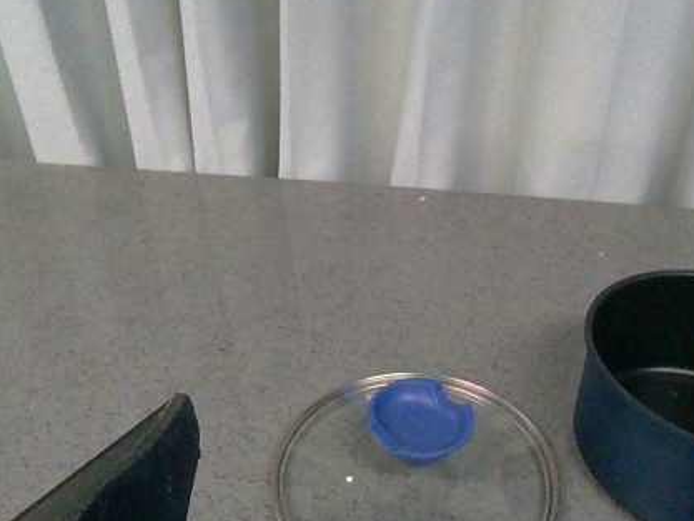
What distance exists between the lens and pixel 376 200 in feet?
2.399

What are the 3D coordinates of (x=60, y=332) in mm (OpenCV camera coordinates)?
(-225, 57, 538)

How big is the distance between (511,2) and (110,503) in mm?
664

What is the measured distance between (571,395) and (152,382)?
297 millimetres

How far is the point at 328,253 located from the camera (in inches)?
24.96

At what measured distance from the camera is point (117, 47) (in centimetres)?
70.9

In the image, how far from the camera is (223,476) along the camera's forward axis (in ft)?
1.313

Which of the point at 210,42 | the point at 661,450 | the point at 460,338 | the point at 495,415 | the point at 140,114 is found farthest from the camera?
the point at 140,114

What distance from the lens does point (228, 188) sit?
30.31 inches

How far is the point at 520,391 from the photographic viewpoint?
45.8 centimetres

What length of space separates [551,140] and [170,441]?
2.191ft

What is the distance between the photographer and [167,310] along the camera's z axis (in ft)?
1.830

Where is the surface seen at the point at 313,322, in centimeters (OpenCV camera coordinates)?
(-2.6, 5.0, 53.6)

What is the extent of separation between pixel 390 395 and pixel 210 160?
48.1cm

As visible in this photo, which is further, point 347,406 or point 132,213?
point 132,213

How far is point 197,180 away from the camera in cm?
79.0

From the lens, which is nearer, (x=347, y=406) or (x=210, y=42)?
(x=347, y=406)

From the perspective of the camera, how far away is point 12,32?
739 millimetres

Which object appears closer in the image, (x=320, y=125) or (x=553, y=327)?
(x=553, y=327)

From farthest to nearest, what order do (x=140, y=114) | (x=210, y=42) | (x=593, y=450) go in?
(x=140, y=114) > (x=210, y=42) > (x=593, y=450)

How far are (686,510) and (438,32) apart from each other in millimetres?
485

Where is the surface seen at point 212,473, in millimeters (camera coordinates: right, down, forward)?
(-81, 129, 403)

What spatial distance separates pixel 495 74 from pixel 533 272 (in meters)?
0.228
